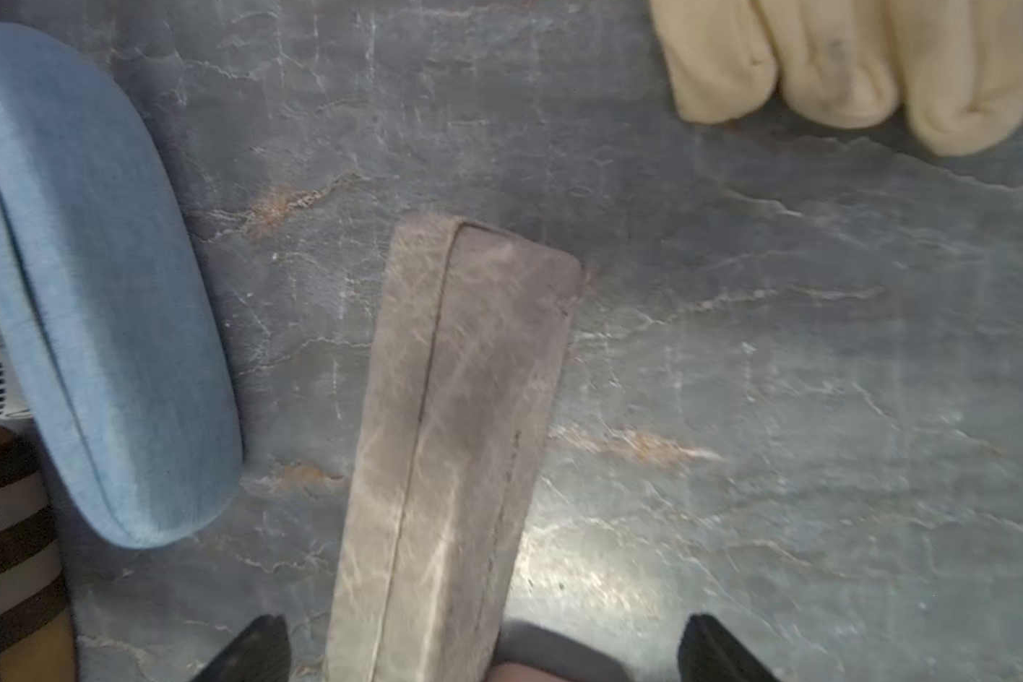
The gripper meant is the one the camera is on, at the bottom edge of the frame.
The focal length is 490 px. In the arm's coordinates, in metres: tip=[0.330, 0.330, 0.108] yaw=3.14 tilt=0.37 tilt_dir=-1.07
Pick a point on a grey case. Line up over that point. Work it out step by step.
Grey case: at (441, 438)
Going straight down, the gripper lands at: (519, 498)
Gap right in the image ≈ -0.015 m
Gap up in the image ≈ 0.031 m
Image right, in the arm's axes = (cos(yaw), sin(yaw)) = (cos(3.14), sin(3.14)) = (-1.000, 0.002)
Image up, in the arm's axes = (-sin(yaw), cos(yaw)) = (-0.002, -1.000)
Move = gap right × image right + gap up × image up = -0.015 × (-1.000, 0.002) + 0.031 × (-0.002, -1.000) = (0.015, -0.031) m
Goal = tip + move = (0.330, 0.330) + (0.015, -0.031) = (0.345, 0.299) m
Length of the move = √(0.015² + (-0.031)²) = 0.034 m
Lined up before moving (within 0.02 m)? 0.034 ≥ 0.02, so no
